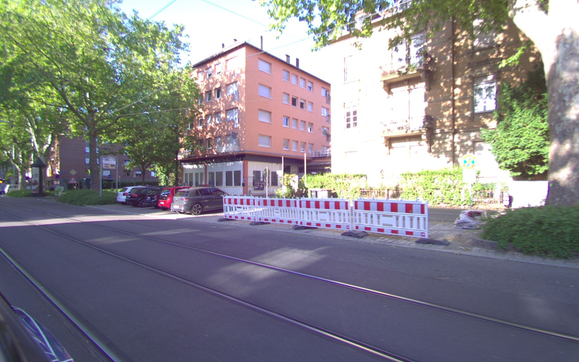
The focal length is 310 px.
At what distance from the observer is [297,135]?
133ft

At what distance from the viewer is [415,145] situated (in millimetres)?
21295

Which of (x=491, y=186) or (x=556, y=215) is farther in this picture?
(x=491, y=186)

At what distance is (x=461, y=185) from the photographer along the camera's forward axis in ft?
53.6

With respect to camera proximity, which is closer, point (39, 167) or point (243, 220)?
point (243, 220)

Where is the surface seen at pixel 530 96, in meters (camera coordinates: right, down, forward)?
(11.25, -3.83, 14.50)

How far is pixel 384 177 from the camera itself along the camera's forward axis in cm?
2105

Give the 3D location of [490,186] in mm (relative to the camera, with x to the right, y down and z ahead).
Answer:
(10101, 284, 15626)

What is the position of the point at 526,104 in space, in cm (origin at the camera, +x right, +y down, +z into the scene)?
(1073, -339, 1411)

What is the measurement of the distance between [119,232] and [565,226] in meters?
11.8

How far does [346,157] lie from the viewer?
988 inches

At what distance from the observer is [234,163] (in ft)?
113

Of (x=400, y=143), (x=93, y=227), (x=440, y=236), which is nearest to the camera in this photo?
(x=440, y=236)

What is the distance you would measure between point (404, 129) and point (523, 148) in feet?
26.2

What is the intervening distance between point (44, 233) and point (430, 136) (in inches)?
811

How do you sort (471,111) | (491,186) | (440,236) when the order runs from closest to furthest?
(440,236) → (491,186) → (471,111)

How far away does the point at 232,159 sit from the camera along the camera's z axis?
34.1m

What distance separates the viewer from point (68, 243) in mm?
8108

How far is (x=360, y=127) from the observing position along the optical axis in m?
24.1

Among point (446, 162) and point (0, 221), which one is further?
point (446, 162)

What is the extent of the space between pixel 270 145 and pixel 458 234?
94.6 ft

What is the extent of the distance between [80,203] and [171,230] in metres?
20.0

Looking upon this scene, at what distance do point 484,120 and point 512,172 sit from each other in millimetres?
3350
